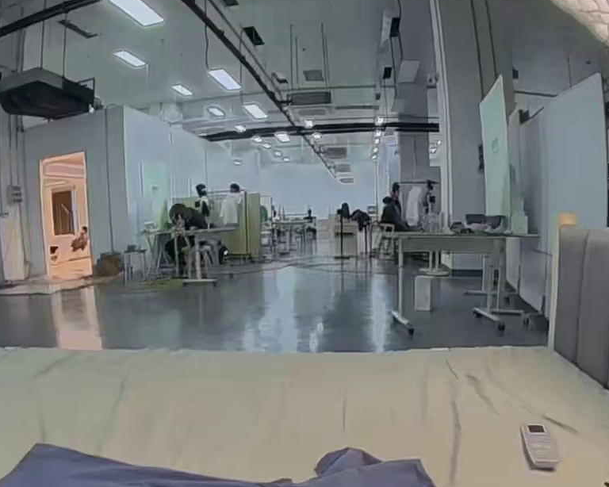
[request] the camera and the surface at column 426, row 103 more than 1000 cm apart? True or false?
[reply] False.
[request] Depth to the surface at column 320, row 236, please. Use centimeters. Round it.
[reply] 814
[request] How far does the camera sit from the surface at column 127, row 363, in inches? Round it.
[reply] 45
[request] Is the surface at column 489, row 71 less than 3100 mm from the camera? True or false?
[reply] False.
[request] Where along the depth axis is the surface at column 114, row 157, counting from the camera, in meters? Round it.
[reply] 7.45
